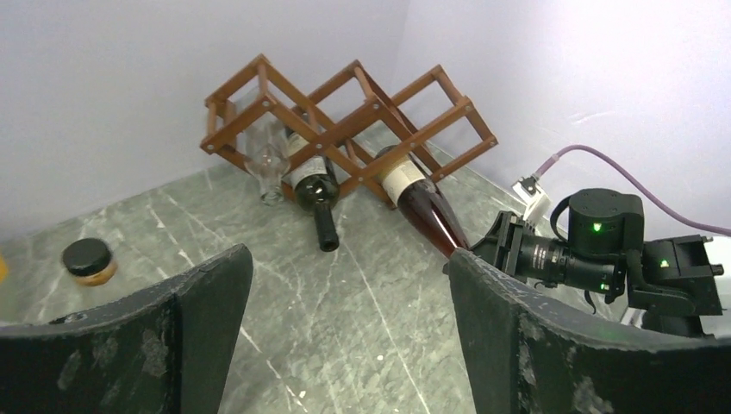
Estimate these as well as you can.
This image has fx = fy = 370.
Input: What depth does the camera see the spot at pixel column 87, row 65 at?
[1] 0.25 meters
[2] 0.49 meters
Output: 2
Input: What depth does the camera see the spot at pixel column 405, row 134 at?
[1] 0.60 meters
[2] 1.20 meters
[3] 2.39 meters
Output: 1
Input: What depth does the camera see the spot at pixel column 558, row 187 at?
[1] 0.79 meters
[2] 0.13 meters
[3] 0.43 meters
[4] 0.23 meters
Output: 1
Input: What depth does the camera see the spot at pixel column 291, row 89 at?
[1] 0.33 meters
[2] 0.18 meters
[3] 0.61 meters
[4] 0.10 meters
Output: 3
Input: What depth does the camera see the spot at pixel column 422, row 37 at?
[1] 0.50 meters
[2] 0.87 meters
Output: 2
